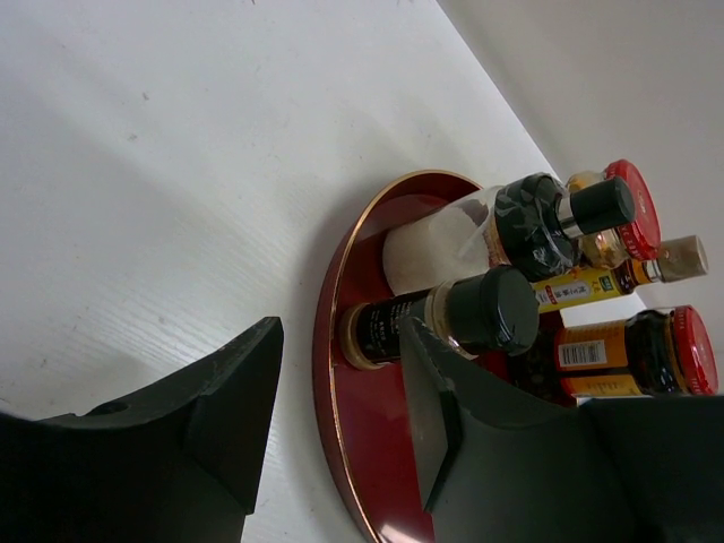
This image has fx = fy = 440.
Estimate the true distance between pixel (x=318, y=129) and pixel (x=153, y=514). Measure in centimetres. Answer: 26.4 centimetres
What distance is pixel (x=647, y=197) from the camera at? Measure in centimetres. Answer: 28.5 centimetres
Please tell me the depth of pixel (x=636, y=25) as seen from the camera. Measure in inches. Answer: 17.3 inches
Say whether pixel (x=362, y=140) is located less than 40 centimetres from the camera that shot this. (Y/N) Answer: Y
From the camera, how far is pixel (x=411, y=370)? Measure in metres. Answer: 0.122 metres
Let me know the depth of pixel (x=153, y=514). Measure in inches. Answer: 2.5 inches
